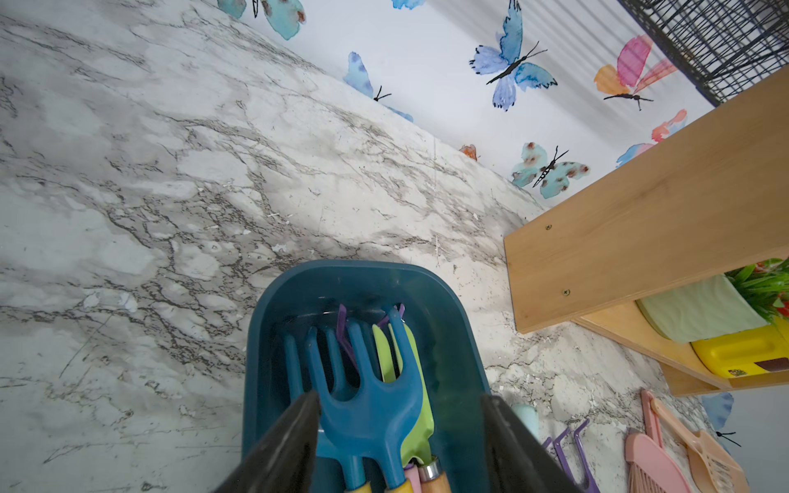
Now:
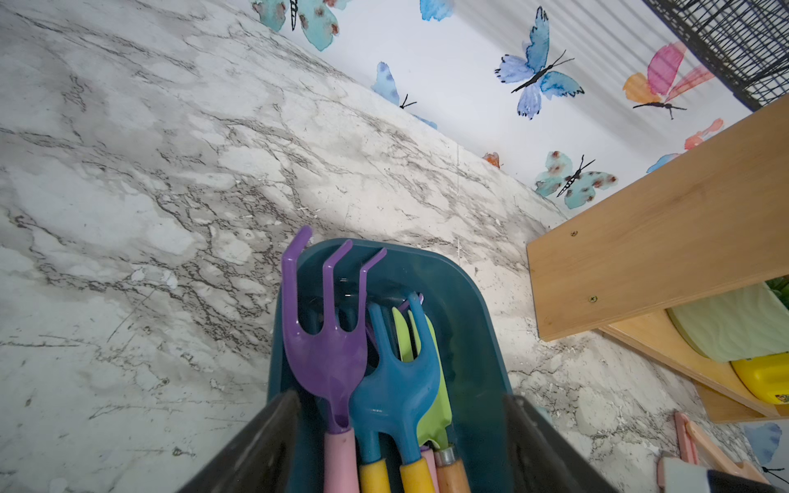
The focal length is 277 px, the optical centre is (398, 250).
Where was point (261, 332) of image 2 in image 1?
[233, 351]
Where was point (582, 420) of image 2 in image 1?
[557, 407]
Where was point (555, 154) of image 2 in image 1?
[530, 145]
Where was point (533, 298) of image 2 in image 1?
[510, 291]
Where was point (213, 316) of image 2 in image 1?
[180, 339]
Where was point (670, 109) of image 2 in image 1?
[638, 100]
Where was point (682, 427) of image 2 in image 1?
[647, 404]
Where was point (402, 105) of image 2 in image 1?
[376, 97]
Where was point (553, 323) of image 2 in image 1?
[529, 316]
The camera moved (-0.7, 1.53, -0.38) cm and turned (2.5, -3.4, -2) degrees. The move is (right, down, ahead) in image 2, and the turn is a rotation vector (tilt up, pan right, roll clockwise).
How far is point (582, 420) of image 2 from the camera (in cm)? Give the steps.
In image 1: (557, 407)
Lens distortion: small, but non-square pixels can throw off triangulation
Depth by eye ≈ 31.3 cm
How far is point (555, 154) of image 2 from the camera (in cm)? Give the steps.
In image 1: (530, 145)
Lens distortion: small
Corrected for the turn = (530, 145) rotated by (-2.5, 3.4, 2) degrees = (552, 161)
Parallax in y = 161 - 154 = 7 px, too small to triangulate
Depth by eye ≈ 51.2 cm
